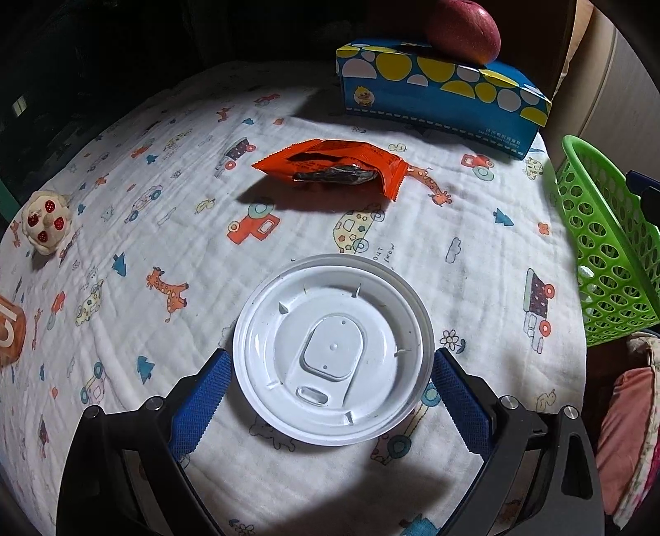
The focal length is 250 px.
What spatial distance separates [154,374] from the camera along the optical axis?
12.3 cm

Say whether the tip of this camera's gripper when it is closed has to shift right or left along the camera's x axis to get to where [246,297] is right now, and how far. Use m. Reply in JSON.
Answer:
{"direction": "left", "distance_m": 0.049}

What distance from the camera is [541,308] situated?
0.125 metres

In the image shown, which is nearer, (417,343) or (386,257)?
(417,343)

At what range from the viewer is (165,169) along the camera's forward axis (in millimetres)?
222

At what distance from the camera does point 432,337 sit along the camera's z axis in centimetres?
11.4

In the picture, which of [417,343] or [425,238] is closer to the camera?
[417,343]

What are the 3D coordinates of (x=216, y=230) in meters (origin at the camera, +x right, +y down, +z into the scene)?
(-0.083, -0.037, 0.172)

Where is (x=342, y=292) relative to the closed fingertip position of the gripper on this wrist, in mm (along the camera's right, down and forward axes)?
(7, -28, 8)

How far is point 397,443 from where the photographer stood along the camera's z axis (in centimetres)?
10.4

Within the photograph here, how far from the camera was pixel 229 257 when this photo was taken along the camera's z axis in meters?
0.160

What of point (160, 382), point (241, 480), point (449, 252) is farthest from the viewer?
point (449, 252)

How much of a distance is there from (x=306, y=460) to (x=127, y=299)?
167 mm

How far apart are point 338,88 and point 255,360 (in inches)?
14.21

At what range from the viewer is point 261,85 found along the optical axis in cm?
32.3

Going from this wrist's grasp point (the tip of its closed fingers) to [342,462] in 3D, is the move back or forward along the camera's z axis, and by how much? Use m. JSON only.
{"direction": "back", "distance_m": 0.029}

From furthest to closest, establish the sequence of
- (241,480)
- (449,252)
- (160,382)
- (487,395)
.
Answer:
(449,252)
(160,382)
(241,480)
(487,395)

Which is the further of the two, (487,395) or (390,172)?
(390,172)

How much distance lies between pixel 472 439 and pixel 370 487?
0.063m

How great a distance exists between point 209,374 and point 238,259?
3.45 inches

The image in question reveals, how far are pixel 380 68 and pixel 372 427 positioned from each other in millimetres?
281

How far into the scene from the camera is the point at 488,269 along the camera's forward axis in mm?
143

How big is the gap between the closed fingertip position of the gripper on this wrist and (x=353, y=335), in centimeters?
1.5

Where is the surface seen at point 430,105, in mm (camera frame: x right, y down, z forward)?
(102, -178, 198)

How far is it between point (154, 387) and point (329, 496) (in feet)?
0.388

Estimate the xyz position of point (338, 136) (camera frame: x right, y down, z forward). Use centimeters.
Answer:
(0.9, -14.0, 22.0)

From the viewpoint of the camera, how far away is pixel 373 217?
169mm
